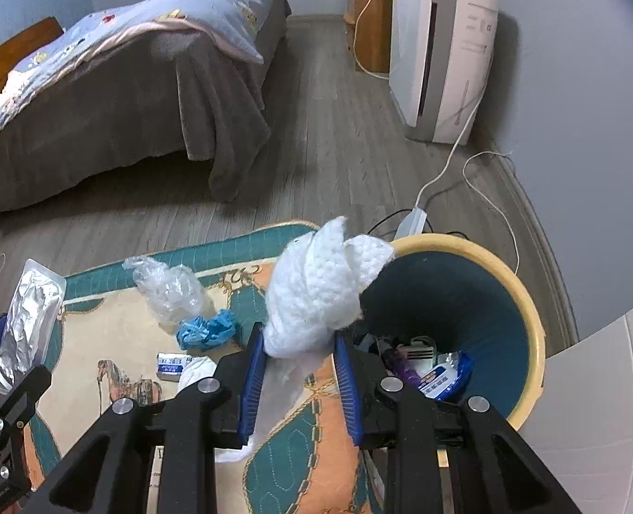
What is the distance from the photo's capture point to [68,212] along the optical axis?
781mm

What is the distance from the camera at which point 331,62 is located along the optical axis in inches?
51.71

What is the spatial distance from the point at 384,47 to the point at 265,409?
4.964 ft

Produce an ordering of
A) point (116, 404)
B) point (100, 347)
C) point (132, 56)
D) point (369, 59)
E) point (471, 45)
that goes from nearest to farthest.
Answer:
point (116, 404) → point (100, 347) → point (132, 56) → point (471, 45) → point (369, 59)

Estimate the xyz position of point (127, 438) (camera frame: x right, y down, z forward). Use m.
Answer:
(-0.045, 0.044, 0.048)

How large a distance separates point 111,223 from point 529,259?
121.0 cm

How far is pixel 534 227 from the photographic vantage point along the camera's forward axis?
59.1 cm

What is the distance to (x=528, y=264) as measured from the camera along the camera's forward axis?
592mm

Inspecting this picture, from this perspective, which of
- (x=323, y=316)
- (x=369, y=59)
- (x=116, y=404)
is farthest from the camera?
(x=369, y=59)

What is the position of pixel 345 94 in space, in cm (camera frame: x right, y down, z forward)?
(12.9, -68.8, 107.0)

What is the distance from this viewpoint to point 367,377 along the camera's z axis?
8.3 centimetres

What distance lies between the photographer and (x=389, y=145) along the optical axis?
2.806ft

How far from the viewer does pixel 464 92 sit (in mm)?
689

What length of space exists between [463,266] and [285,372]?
0.998 feet

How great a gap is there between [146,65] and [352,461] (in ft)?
2.611

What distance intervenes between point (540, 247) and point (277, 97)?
1098mm

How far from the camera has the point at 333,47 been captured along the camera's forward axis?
1503 millimetres

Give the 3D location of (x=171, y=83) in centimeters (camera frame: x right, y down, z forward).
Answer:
(-31.3, -38.8, 49.1)

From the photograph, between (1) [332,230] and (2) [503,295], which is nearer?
(1) [332,230]

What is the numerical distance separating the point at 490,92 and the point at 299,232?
851mm

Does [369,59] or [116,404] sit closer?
[116,404]

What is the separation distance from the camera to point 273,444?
0.769 ft

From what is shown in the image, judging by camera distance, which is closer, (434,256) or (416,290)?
(434,256)
